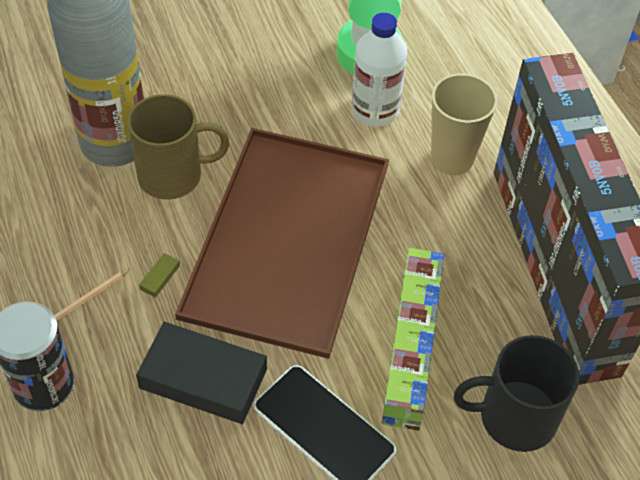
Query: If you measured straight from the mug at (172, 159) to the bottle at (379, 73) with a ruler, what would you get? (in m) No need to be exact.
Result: 0.3
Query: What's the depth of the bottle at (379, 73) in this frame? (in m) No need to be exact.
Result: 1.3
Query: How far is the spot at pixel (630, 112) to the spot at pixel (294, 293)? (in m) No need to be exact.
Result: 1.6
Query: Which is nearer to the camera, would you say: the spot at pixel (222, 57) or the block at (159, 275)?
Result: block at (159, 275)
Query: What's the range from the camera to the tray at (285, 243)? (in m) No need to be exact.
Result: 1.3
